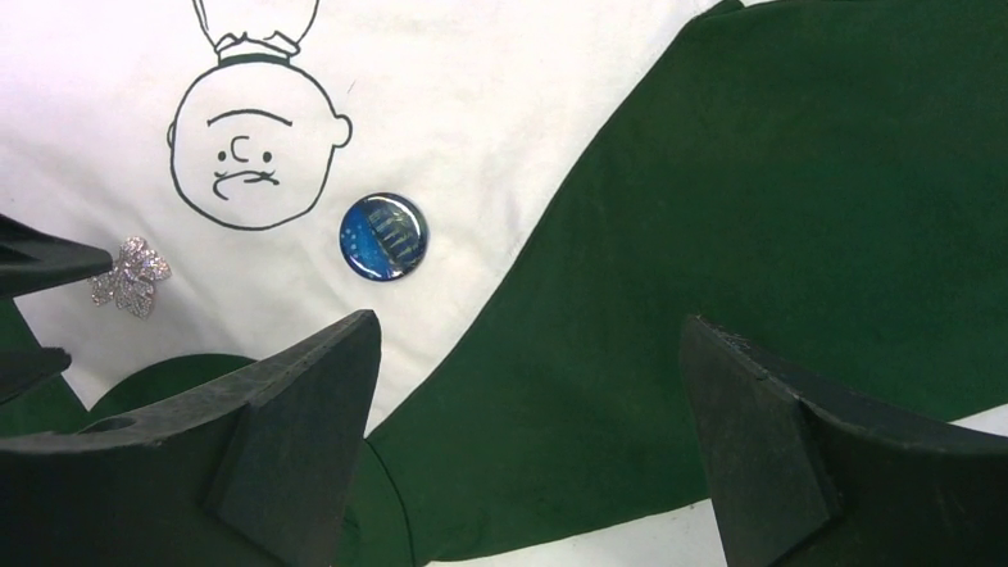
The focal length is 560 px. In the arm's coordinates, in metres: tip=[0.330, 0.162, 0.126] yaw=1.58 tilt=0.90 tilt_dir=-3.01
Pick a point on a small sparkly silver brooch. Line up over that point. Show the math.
Small sparkly silver brooch: pixel (122, 285)
Spot straight below the gripper: (567, 301)
Gap right in the picture ≈ -0.241 m
Gap up in the picture ≈ 0.006 m
Picture right, in the arm's axes = (cos(yaw), sin(yaw)) = (cos(1.58), sin(1.58)) = (-0.009, 1.000)
Picture up, in the arm's axes = (-sin(yaw), cos(yaw)) = (-1.000, -0.009)
Move = gap right * picture right + gap up * picture up = -0.241 * (-0.009, 1.000) + 0.006 * (-1.000, -0.009) = (-0.004, -0.241) m
Target = tip + move = (0.330, 0.162) + (-0.004, -0.241) = (0.326, -0.079) m
Distance to move = sqrt((-0.004)^2 + (-0.241)^2) = 0.241 m
Lined up to begin with (within 0.02 m)? 0.241 >= 0.02, so no
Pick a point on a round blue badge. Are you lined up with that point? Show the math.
Round blue badge: pixel (382, 227)
Spot straight below the gripper: (567, 301)
Gap right in the picture ≈ -0.091 m
Gap up in the picture ≈ 0.035 m
Picture right, in the arm's axes = (cos(yaw), sin(yaw)) = (cos(1.58), sin(1.58)) = (-0.009, 1.000)
Picture up, in the arm's axes = (-sin(yaw), cos(yaw)) = (-1.000, -0.009)
Move = gap right * picture right + gap up * picture up = -0.091 * (-0.009, 1.000) + 0.035 * (-1.000, -0.009) = (-0.034, -0.091) m
Target = tip + move = (0.330, 0.162) + (-0.034, -0.091) = (0.296, 0.071) m
Distance to move = sqrt((-0.034)^2 + (-0.091)^2) = 0.097 m
Lined up (within 0.02 m)? 0.097 >= 0.02, so no
